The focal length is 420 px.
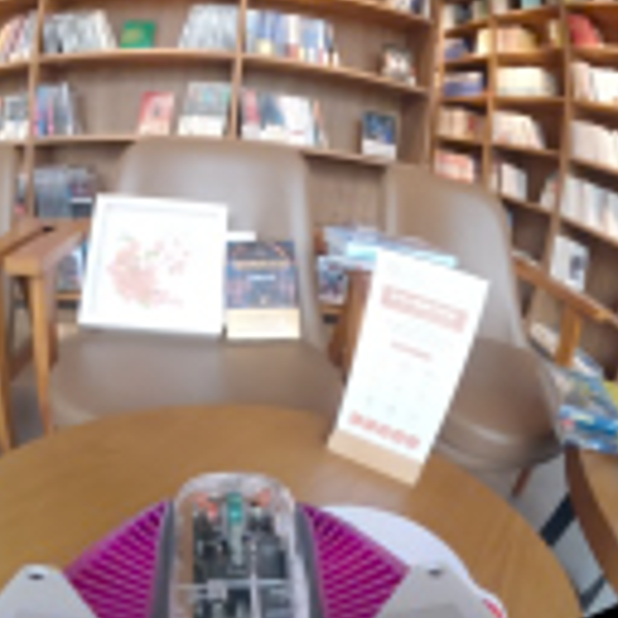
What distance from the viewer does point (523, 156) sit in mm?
2657

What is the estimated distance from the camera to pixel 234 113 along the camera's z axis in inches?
63.91

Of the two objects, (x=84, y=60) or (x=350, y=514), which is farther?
(x=84, y=60)

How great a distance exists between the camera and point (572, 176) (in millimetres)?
2080

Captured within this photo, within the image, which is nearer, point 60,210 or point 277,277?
point 277,277

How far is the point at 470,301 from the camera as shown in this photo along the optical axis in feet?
1.15

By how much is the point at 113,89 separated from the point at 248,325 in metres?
1.54

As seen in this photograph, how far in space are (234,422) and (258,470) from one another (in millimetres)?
82

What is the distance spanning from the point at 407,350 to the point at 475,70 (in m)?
3.51

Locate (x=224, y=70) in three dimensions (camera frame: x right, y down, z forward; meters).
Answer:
(-0.347, -1.140, 1.741)

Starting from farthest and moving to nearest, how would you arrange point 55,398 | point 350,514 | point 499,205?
point 499,205
point 55,398
point 350,514

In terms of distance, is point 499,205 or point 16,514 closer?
point 16,514

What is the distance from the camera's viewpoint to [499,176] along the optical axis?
9.077ft

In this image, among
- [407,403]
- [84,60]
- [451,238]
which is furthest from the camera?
[84,60]

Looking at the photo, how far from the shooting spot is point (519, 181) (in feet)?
8.52

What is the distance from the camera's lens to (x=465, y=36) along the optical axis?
9.301 feet

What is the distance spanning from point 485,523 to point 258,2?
6.896ft

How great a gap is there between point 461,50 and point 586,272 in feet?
6.97

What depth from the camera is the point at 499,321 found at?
1143 mm

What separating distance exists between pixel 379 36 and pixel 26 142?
1.78 m

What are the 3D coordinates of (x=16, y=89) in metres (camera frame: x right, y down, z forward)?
(-1.322, -1.115, 1.453)

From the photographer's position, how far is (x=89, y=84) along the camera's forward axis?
159.9 centimetres

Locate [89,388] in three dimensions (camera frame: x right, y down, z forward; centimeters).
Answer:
(-35.1, 12.6, 60.7)
